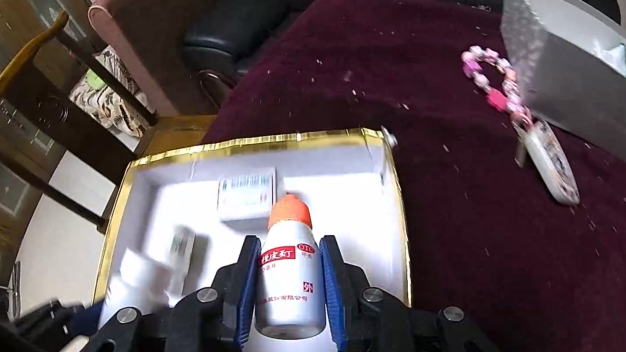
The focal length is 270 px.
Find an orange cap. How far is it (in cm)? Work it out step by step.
Position in the image: (290, 211)
Edge pixels: (270, 212), (308, 210)
Apparent size = sqrt((308 - 270)^2 + (212 - 210)^2) = 38 px
Real size ≈ 1.8 cm
Distance = focal length * real size / apparent size = 270 * 1.8 / 38 = 12.8 cm
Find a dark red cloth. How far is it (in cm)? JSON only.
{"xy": [477, 152], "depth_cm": 18.7}
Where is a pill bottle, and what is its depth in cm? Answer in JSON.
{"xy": [140, 283], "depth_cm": 11.2}
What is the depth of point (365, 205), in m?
0.192
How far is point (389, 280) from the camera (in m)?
0.157
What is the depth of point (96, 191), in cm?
153.0
